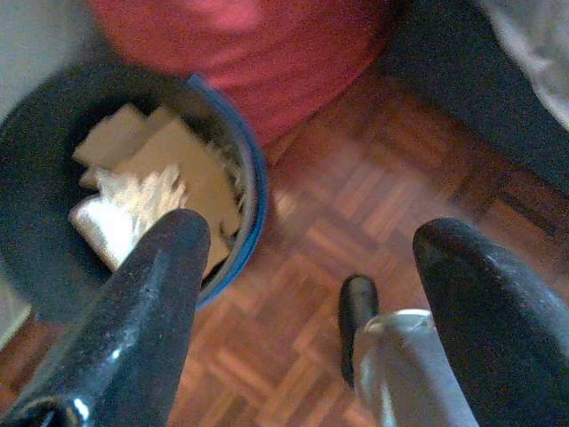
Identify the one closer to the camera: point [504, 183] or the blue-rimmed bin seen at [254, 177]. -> The blue-rimmed bin seen at [254, 177].
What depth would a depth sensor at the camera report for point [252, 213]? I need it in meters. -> Roughly 0.422m.
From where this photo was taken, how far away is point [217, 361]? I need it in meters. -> Roughly 0.644m.
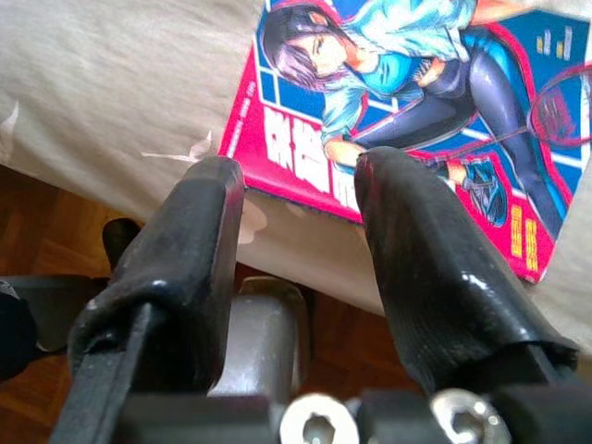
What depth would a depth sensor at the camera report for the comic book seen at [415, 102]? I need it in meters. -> Roughly 0.221m.
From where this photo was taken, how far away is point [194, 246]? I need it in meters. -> Roughly 0.061m.
